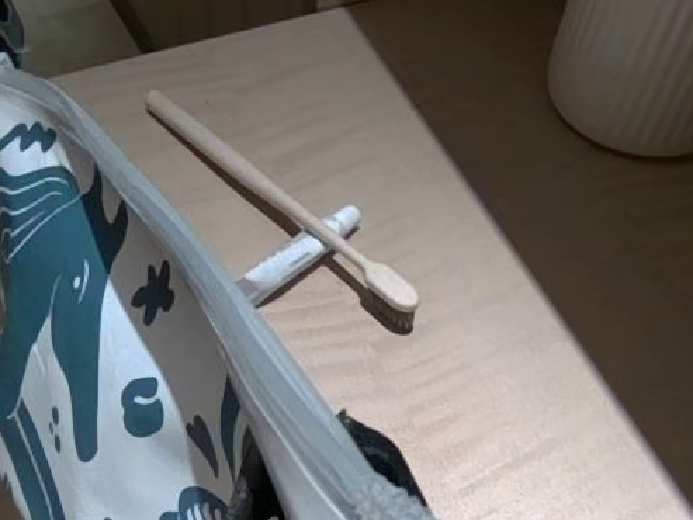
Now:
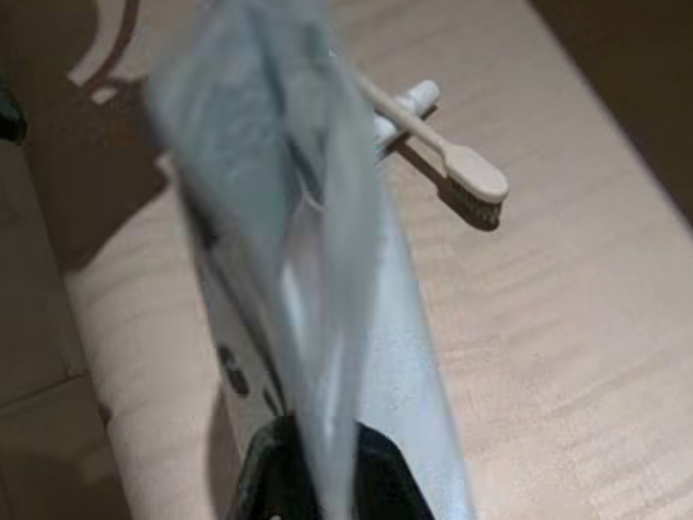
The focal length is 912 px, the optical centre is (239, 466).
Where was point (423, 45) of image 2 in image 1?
[347, 174]
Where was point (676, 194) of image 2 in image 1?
[560, 306]
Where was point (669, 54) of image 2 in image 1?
[553, 187]
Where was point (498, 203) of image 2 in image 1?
[410, 311]
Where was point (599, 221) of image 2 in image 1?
[496, 327]
